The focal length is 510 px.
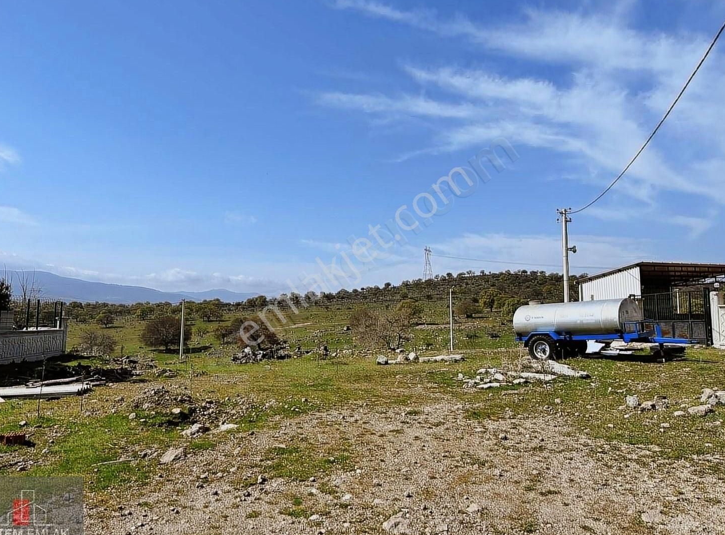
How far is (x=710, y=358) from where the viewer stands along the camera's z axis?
56.1 ft

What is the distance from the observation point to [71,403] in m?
11.7

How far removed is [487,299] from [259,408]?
37.2m

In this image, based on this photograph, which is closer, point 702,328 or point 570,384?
point 570,384

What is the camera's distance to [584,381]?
12.9 m

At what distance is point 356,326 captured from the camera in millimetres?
30258

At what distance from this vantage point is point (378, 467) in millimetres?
6709

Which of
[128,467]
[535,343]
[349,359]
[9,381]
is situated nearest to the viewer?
[128,467]

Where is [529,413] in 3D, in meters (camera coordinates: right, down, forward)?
(3.19, 2.79, 9.81)

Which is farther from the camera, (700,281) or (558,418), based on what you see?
(700,281)

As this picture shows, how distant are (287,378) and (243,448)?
862cm

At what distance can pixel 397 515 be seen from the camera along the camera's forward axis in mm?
5060

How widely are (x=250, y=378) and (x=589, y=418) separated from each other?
10.7 m

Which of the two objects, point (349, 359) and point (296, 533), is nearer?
point (296, 533)

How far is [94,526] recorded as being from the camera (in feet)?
16.2

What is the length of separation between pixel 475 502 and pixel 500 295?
42.3m

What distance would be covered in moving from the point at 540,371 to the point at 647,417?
5376mm

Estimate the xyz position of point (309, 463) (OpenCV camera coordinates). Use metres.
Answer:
(-0.72, 2.64, 6.91)

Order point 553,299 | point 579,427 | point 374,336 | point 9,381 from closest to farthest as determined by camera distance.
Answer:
point 579,427
point 9,381
point 374,336
point 553,299

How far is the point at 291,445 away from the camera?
7.85m

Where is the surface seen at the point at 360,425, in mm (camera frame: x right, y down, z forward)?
(-41, 2831, 9171)

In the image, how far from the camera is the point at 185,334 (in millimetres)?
34666

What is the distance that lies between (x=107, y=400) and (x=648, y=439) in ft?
36.0
